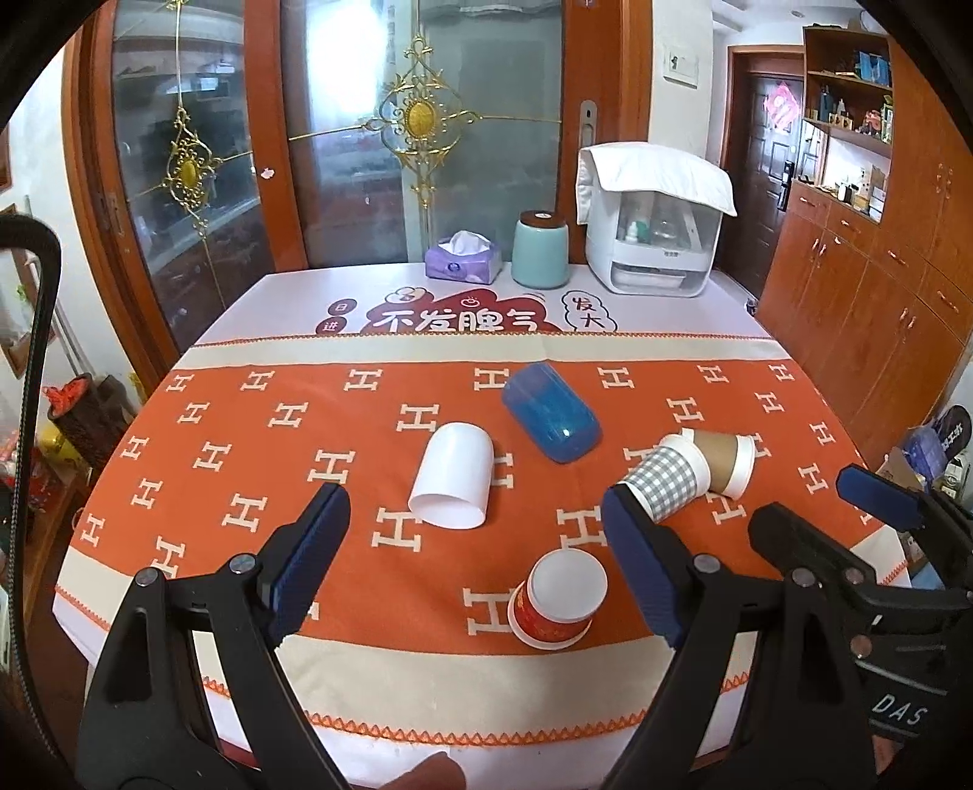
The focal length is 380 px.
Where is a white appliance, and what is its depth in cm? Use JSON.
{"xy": [654, 206], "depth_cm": 61.4}
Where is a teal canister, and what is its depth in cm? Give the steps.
Location: (539, 264)
Opposite edges: (512, 250), (568, 250)
Size in the image = 568 − 512 = 56 px
Physical size ≈ 10.9 cm
Depth = focal length × physical size / size in the image = 380 × 10.9 / 56 = 74.0 cm
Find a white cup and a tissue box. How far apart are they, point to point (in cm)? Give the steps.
White cup: pixel (450, 489), depth ≈ 31.1 cm
Tissue box: pixel (481, 267), depth ≈ 71.7 cm
Difference across the image ≈ 32.0 cm
Depth difference = 71.7 − 31.1 = 40.6 cm
Distance = √(difference across the image² + depth difference²) = √(32.0² + 40.6²) = 51.7 cm
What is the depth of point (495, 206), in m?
0.81
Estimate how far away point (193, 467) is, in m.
0.38
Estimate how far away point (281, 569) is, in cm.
7.3
